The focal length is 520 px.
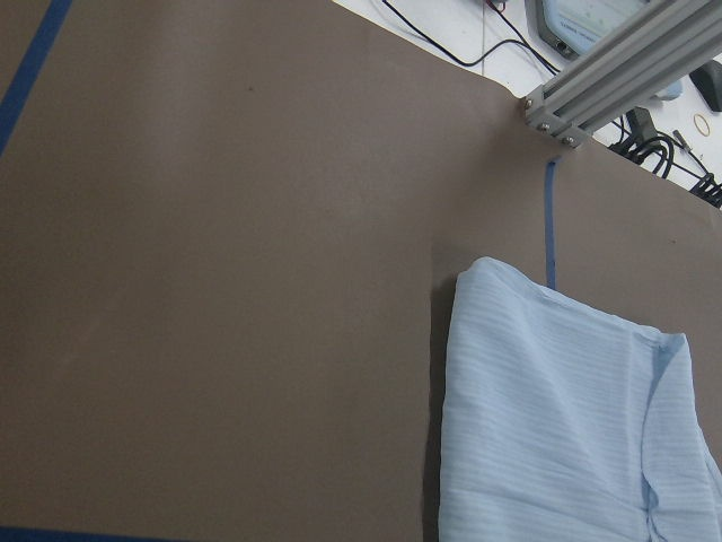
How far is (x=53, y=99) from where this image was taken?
0.292 meters

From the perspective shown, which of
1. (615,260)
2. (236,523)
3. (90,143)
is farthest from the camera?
(615,260)

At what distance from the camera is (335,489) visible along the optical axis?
0.299m

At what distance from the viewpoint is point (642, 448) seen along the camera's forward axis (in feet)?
1.414

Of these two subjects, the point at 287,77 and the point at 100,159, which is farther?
the point at 287,77

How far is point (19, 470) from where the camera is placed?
234mm

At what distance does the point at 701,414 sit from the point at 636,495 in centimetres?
13.1

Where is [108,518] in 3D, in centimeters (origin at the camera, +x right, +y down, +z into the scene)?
(-11.8, 11.4, 24.4)

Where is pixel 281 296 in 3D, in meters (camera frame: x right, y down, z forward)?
(-0.049, 0.014, 0.321)

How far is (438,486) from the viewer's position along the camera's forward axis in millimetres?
332

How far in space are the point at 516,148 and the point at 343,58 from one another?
0.577ft

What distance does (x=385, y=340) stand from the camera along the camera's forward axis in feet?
1.137

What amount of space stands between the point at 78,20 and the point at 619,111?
0.424 m

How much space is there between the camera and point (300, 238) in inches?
13.37

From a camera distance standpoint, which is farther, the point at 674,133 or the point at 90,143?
the point at 674,133

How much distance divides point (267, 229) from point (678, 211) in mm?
481

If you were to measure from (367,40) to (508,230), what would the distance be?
0.194 m

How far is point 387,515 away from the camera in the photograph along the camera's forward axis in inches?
12.18

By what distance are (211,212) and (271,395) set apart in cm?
11.4

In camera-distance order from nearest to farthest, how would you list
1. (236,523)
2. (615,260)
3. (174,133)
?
(236,523) < (174,133) < (615,260)

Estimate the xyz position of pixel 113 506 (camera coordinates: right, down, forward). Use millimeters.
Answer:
(-117, 109, 246)

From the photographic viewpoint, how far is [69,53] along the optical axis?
0.305m

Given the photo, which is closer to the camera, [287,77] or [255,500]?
[255,500]
